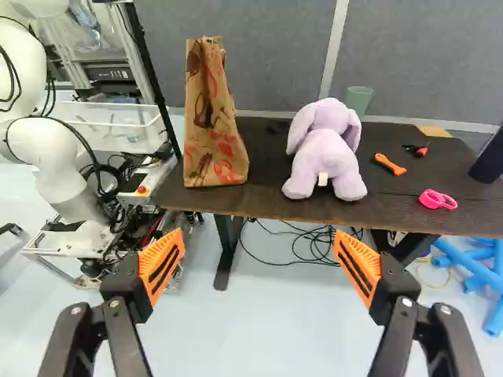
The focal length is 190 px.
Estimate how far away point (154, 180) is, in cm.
75.5
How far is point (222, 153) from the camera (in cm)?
48.6
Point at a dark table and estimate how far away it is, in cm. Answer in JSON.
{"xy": [275, 206], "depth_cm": 48.4}
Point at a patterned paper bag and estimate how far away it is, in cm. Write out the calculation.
Pixel: (214, 141)
Opposite edges: (216, 36), (216, 185)
Apparent size = 185 - 36 = 149 px
Actual size ≈ 32.7 cm
Depth = focal length · actual size / apparent size = 190 · 32.7 / 149 = 41.7 cm
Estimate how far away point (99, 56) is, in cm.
247.3
